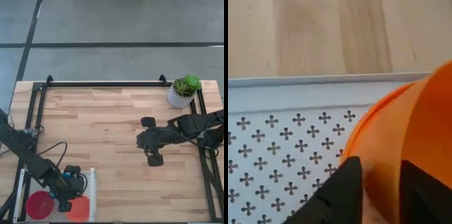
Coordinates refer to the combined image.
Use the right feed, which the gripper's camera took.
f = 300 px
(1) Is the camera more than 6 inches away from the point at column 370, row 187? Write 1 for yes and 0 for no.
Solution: 0
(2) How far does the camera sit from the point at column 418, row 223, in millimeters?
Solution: 77 millimeters
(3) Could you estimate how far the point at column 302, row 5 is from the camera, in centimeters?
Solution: 20.4 centimeters
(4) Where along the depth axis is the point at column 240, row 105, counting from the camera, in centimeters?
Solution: 17.9 centimeters
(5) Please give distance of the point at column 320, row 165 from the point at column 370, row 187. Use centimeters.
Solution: 8.4 centimeters
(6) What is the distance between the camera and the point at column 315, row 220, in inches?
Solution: 2.5 inches
